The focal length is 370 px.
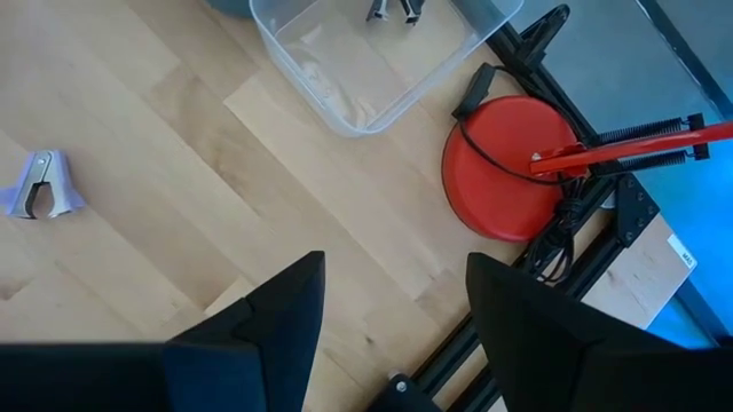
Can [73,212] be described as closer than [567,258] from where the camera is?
Yes

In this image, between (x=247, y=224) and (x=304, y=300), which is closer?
(x=304, y=300)

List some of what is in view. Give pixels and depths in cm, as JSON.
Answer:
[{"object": "staple remover", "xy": [41, 188], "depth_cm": 29.4}]

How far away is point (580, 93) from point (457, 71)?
1240 mm

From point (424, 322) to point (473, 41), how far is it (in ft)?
0.947

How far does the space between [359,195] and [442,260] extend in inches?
4.23

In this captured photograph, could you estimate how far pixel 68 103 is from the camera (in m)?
0.305

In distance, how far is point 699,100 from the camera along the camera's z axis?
1492mm

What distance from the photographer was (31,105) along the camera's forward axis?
0.299 m

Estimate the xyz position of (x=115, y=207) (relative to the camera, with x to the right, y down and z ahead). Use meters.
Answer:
(-0.211, 0.002, 0.312)

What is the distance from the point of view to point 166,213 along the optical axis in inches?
12.63

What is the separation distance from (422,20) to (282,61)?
146 millimetres

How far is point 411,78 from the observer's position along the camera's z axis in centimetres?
36.7

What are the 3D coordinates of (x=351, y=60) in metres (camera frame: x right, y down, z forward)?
(-0.013, -0.138, 0.354)

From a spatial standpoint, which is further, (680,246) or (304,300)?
(680,246)

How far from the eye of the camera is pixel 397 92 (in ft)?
1.194

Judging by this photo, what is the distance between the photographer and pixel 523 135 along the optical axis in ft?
1.201

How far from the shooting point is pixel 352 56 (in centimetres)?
35.4
